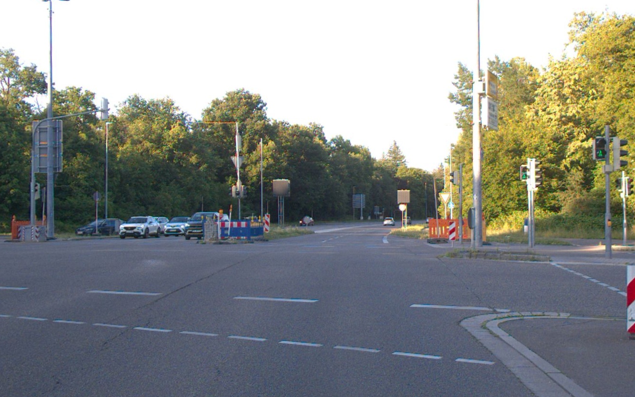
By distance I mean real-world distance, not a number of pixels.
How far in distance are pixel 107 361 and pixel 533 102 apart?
244 feet

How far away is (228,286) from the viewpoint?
586 inches

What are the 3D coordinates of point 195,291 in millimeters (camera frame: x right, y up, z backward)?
(-2212, -1603, -14194)

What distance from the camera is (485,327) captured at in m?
9.81

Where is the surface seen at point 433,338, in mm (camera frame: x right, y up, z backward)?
(1336, -1535, -8887)

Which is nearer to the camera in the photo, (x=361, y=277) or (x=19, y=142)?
(x=361, y=277)

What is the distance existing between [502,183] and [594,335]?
51.5 meters

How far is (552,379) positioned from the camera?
270 inches

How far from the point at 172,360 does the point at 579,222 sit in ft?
141

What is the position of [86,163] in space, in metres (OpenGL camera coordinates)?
(-23.04, 3.32, -78.89)

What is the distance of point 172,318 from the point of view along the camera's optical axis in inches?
429

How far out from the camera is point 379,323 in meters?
9.96

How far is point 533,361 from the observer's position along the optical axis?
7642mm

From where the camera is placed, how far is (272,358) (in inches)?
309

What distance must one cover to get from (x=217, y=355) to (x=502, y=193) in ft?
169

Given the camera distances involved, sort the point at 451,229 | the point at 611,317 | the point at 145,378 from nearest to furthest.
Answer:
the point at 145,378 < the point at 611,317 < the point at 451,229

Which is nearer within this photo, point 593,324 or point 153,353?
point 153,353

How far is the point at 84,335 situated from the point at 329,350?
10.2 ft

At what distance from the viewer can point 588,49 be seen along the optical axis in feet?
206

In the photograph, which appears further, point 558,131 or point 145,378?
point 558,131

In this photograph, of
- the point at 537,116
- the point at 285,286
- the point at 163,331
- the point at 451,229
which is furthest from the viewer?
the point at 537,116

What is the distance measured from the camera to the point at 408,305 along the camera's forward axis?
11736 mm

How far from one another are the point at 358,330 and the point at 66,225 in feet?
218
